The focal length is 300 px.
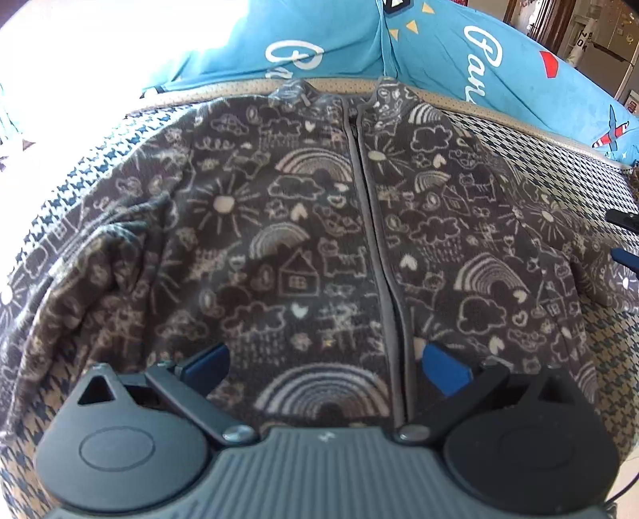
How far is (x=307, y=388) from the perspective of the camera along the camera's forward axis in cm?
14.6

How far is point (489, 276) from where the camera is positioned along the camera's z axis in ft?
0.66

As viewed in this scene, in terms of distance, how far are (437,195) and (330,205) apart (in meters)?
0.10

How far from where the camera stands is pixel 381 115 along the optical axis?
0.28 meters

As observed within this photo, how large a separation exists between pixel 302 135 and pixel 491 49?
0.38 meters

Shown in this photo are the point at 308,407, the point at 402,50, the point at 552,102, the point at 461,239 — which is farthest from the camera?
the point at 552,102

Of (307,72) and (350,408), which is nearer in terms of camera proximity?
(350,408)

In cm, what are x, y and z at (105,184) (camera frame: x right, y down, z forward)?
(-18.6, -7.8, 19.2)

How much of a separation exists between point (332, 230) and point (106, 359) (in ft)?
0.56

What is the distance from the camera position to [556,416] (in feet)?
0.17

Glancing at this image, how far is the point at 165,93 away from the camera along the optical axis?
0.969ft

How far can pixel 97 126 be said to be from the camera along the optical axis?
27.3cm

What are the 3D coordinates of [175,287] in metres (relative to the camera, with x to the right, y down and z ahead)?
(-0.094, 0.007, 0.169)

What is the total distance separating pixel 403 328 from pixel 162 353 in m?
0.14

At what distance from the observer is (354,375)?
0.15m

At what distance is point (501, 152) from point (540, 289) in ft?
0.72

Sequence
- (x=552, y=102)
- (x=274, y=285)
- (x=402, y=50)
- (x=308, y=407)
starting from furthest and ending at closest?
(x=552, y=102)
(x=402, y=50)
(x=274, y=285)
(x=308, y=407)

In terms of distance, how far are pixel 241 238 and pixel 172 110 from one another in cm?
24.5

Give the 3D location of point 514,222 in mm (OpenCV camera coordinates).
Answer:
(173, -49, 233)

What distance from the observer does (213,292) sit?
16.9 centimetres

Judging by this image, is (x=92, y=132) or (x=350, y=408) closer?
(x=350, y=408)

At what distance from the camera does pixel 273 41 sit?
0.990 ft

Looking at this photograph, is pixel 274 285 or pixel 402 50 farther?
pixel 402 50
